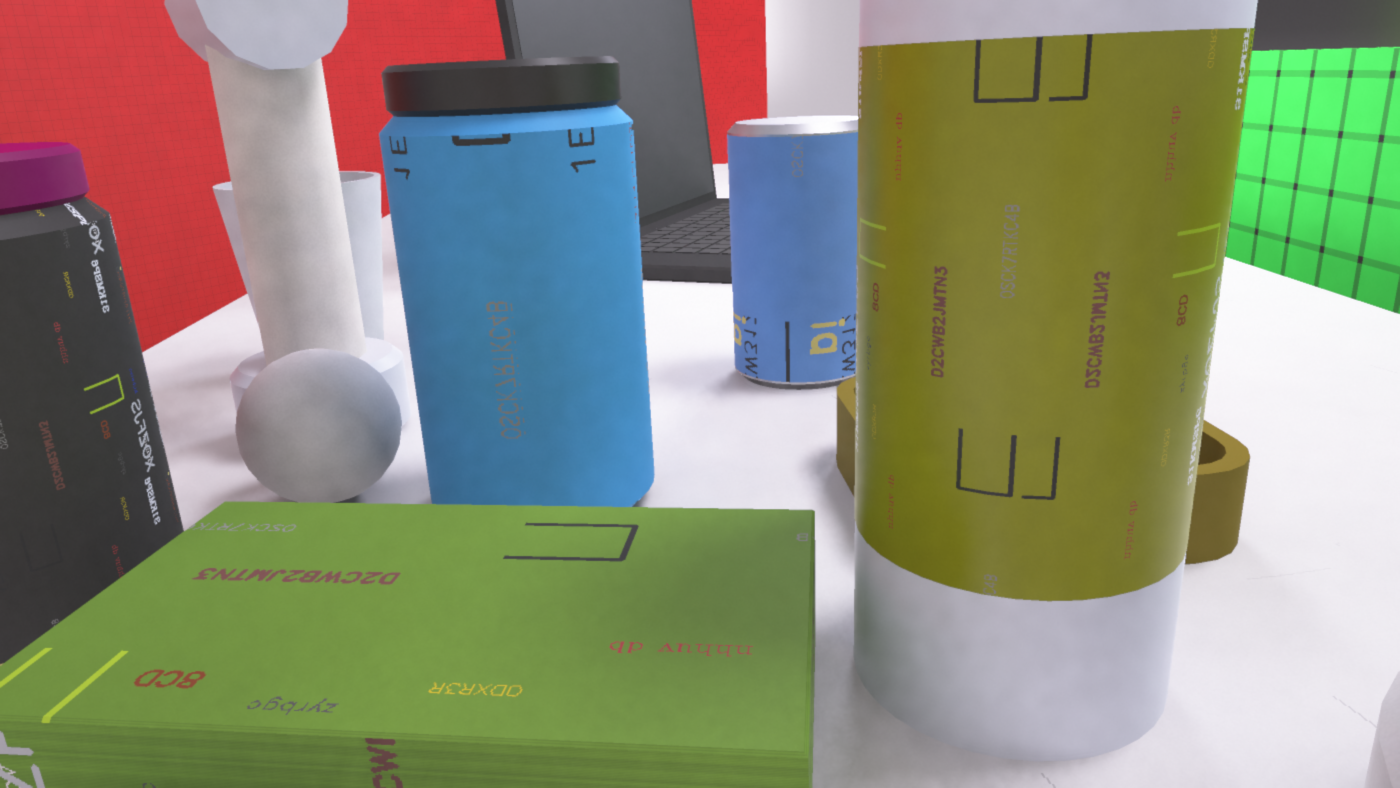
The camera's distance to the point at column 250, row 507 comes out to 0.27 m.
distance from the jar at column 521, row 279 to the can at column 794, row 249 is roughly 0.18 m
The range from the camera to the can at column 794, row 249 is 0.44 m.
